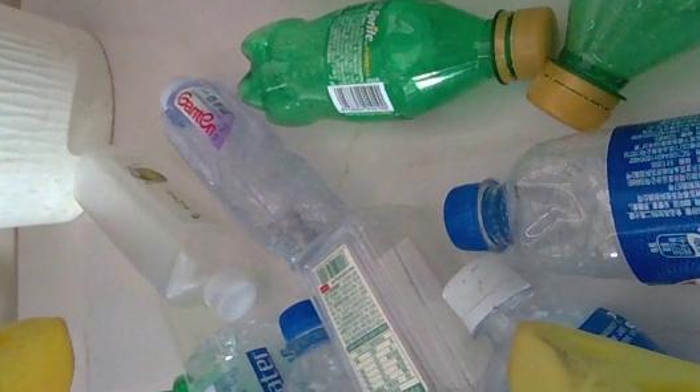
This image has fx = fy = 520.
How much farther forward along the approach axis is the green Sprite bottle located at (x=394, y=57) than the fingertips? 15.9 centimeters
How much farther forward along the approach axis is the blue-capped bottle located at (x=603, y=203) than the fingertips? 7.9 centimeters
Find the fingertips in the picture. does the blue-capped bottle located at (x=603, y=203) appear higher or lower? higher
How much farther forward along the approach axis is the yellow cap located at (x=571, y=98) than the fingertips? 11.3 centimeters
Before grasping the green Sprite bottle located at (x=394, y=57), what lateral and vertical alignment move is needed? right: 4.6 centimeters / up: 0.8 centimeters
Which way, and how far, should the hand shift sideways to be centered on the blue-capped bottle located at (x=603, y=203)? right: 10.4 centimeters
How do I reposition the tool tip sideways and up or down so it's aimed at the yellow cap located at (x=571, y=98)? right: 10.4 centimeters / up: 0.6 centimeters
